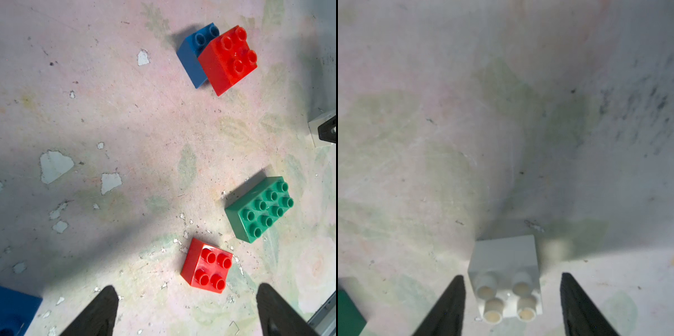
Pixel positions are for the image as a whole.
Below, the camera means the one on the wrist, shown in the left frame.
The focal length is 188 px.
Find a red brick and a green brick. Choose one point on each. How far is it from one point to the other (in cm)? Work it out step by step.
Red brick: at (207, 265), depth ≈ 14.7 cm
Green brick: at (258, 209), depth ≈ 16.3 cm
Difference in the image plane ≈ 6.0 cm
Depth difference = 16.3 - 14.7 = 1.6 cm
Straight-line distance = sqrt(difference in the image plane^2 + depth difference^2) = sqrt(6.0^2 + 1.6^2) = 6.2 cm
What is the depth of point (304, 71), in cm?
22.3
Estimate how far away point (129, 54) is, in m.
0.14
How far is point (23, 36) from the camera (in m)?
0.12
